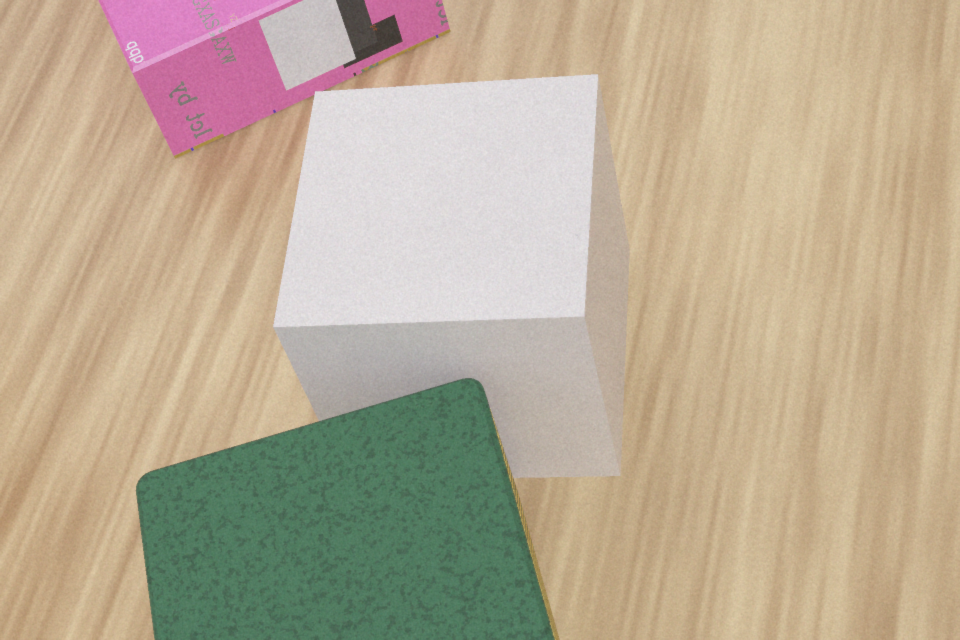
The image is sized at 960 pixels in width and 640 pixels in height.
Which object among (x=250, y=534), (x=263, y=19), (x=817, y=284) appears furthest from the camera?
(x=263, y=19)

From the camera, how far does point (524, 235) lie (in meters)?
0.291

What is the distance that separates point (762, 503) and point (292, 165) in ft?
0.435

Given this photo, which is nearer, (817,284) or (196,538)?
(196,538)

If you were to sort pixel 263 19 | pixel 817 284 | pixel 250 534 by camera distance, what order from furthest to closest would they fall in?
1. pixel 263 19
2. pixel 817 284
3. pixel 250 534

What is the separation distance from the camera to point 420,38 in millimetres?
392

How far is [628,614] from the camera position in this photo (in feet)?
1.003

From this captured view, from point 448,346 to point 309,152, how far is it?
4.7 cm

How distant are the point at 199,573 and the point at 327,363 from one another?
0.042 meters

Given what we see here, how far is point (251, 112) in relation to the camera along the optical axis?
15.22 inches

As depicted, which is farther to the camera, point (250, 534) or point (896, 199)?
point (896, 199)

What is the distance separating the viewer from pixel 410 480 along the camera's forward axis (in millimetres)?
283

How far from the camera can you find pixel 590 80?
0.308 metres

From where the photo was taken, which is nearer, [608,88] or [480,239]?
[480,239]

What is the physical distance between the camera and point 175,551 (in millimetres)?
283

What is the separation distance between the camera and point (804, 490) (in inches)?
12.34

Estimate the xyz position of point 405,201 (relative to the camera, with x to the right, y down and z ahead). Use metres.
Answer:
(-0.013, -0.021, 0.300)

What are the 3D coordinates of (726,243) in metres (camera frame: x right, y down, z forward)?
(0.050, -0.015, 0.348)

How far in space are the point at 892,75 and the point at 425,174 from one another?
11.8 centimetres

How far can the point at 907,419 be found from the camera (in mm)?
318

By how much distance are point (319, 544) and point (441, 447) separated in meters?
0.026

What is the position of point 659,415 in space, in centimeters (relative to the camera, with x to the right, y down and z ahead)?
(3.4, 1.8, 32.8)

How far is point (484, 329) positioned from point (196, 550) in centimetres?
5.9
